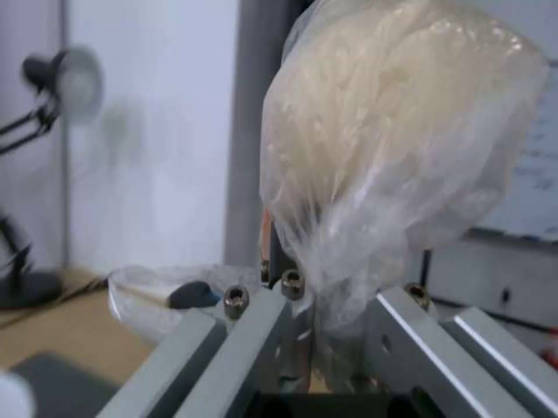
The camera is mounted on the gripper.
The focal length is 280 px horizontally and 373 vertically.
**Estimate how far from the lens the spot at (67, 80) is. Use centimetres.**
54.3

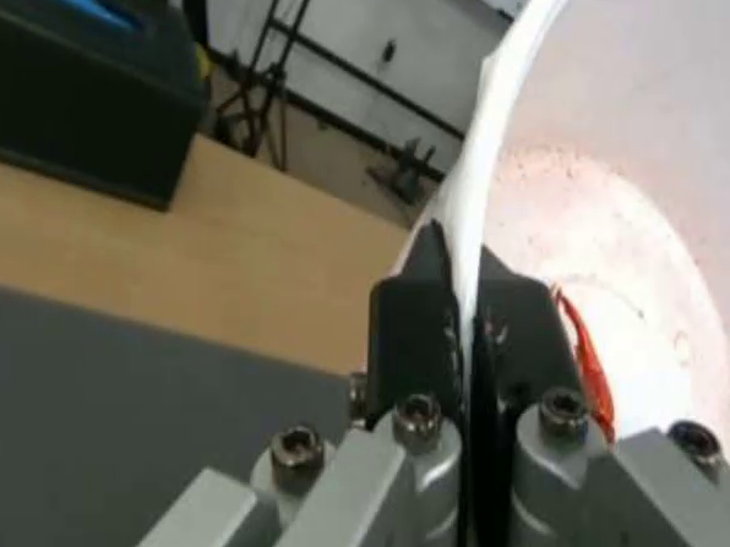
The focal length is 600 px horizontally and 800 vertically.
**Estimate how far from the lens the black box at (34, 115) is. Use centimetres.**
42.6

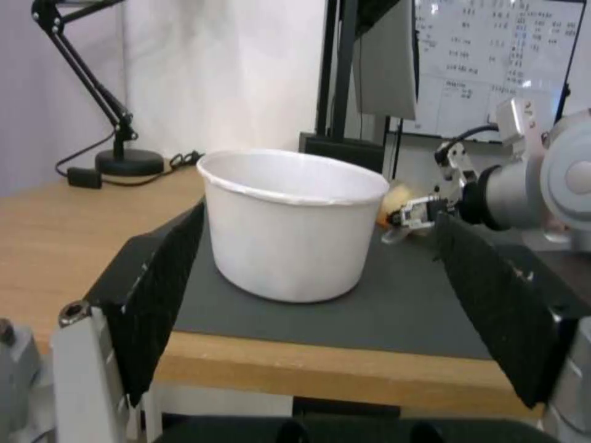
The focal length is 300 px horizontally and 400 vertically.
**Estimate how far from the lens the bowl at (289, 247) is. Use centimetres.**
27.8

